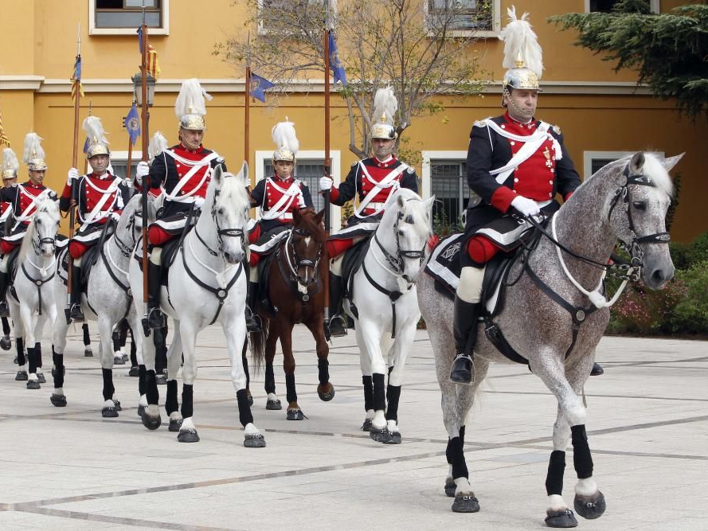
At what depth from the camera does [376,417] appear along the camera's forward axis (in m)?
11.7

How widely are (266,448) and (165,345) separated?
239 cm

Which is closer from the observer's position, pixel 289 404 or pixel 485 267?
pixel 485 267

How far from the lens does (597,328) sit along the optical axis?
26.9 feet

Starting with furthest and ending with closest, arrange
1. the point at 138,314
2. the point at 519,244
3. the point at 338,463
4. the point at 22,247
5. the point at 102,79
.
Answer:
1. the point at 102,79
2. the point at 22,247
3. the point at 138,314
4. the point at 338,463
5. the point at 519,244

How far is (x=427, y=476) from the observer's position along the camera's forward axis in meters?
9.80

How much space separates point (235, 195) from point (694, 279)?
13.7m

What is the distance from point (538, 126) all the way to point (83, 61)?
24900 millimetres

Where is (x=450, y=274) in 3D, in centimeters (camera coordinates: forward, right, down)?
(918, 66, 6)

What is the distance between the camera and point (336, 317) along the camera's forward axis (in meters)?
13.3

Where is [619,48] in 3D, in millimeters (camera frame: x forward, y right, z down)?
(26813, 5283, -4303)

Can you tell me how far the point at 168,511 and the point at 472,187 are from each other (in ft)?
9.35

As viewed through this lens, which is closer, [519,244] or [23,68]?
[519,244]

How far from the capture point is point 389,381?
11973 mm

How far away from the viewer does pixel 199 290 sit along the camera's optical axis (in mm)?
11922

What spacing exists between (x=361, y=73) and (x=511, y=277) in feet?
63.4

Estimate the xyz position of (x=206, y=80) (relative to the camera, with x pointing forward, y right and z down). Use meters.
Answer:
(31.90, -3.49, -4.38)

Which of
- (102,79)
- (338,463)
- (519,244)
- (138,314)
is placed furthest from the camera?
(102,79)

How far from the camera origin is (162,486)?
9352 millimetres

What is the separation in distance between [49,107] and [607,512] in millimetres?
25970

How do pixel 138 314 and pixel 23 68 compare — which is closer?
pixel 138 314

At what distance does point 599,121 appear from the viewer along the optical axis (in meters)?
32.6

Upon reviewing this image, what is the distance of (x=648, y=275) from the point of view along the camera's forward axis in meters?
7.43
